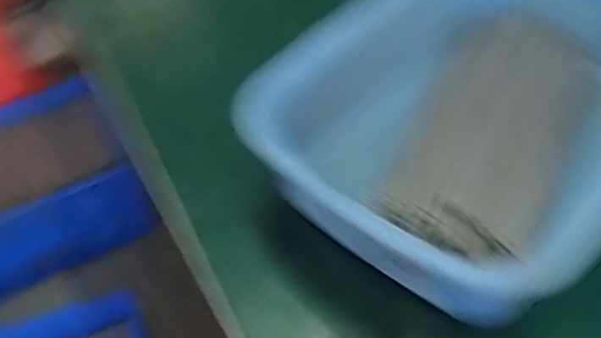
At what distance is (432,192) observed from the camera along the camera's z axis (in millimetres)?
472

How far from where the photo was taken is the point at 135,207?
1299mm

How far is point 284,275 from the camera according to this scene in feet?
1.732

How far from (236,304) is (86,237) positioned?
0.822 meters

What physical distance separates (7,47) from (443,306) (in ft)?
3.812

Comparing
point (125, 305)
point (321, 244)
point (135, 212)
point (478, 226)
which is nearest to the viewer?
point (478, 226)

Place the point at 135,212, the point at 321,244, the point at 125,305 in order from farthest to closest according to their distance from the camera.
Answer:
the point at 135,212 → the point at 125,305 → the point at 321,244

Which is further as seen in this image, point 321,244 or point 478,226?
point 321,244

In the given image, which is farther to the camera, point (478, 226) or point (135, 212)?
point (135, 212)

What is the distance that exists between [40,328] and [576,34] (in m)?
0.977

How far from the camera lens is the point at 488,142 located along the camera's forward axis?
494mm

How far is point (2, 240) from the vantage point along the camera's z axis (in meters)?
1.179

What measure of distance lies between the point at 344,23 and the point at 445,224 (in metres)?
0.178

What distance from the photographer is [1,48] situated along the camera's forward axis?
1342 millimetres

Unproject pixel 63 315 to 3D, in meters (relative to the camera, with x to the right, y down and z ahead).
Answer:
(-0.399, 0.248, 1.168)

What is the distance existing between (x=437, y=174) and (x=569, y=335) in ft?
0.610

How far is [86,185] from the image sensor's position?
3.956 feet

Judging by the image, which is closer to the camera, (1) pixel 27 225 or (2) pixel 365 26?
(2) pixel 365 26

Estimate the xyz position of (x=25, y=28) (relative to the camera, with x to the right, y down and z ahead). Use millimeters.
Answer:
(-526, -270, 1341)

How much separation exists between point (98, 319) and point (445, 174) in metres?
0.857

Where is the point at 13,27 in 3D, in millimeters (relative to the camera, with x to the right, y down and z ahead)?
(-543, -268, 1325)

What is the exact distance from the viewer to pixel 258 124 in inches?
18.39

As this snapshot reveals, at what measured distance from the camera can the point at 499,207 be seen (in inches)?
17.89
